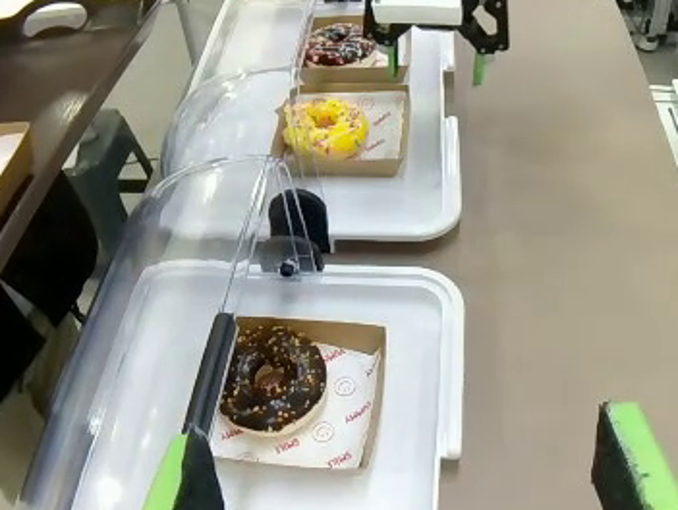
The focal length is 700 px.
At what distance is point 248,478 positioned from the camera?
51.9cm

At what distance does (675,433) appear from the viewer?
1.688ft

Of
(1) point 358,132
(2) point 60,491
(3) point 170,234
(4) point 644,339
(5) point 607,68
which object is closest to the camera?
(2) point 60,491

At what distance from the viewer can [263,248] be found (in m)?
0.615

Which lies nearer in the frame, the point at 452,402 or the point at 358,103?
the point at 452,402

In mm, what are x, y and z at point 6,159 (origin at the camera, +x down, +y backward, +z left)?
(-63, -430, 222)

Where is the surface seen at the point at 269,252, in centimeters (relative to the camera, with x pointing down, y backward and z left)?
(-0.2, -61.7, 6.1)

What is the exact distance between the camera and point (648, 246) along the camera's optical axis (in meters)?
0.644

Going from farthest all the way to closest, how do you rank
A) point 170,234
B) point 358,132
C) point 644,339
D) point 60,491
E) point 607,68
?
1. point 607,68
2. point 358,132
3. point 170,234
4. point 644,339
5. point 60,491

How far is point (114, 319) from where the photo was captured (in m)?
0.606

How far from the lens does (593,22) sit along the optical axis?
0.918 m

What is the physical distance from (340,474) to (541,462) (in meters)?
0.156

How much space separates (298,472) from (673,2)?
2438 millimetres

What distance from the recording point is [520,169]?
0.729 m

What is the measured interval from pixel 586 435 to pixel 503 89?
460 mm

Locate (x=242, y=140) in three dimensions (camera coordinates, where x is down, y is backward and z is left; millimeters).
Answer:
(-102, -613, 86)

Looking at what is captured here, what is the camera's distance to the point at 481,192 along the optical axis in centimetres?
71.1

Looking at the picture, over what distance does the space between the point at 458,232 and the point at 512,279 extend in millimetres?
75

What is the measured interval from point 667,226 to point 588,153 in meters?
0.130

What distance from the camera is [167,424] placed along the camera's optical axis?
0.552m

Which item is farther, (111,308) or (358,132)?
(358,132)

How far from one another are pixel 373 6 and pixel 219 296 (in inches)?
11.42

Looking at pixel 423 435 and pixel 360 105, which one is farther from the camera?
pixel 360 105
